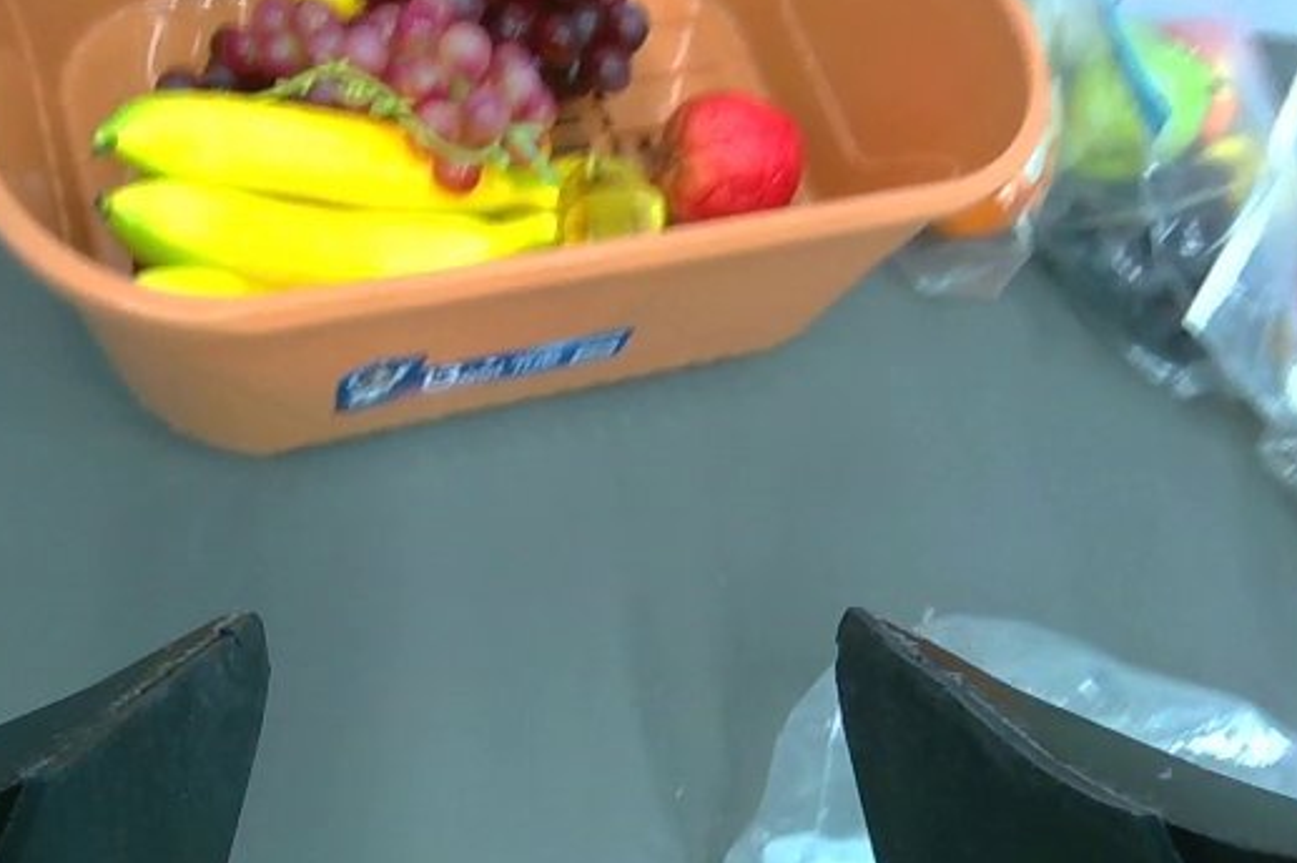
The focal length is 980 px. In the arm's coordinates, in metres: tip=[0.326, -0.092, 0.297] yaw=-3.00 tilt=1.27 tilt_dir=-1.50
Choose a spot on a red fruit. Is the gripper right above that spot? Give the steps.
Red fruit: at (731, 151)
Going straight down, the gripper lands at: (405, 804)
Offset right in the picture ≈ 0.121 m
Offset up in the picture ≈ 0.276 m
Picture right, in the arm's axes = (cos(yaw), sin(yaw)) = (cos(-3.00), sin(-3.00)) = (-0.990, -0.141)
Picture up, in the arm's axes = (-sin(yaw), cos(yaw)) = (0.141, -0.990)
Move = offset right · picture right + offset up · picture up = 0.121 · (-0.990, -0.141) + 0.276 · (0.141, -0.990) = (-0.081, -0.290) m
Goal = tip + move = (0.326, -0.092) + (-0.081, -0.290) = (0.245, -0.382) m
Length of the move = √((-0.081)² + (-0.290)²) = 0.301 m
Lined up (within 0.02 m)? 0.301 ≥ 0.02, so no
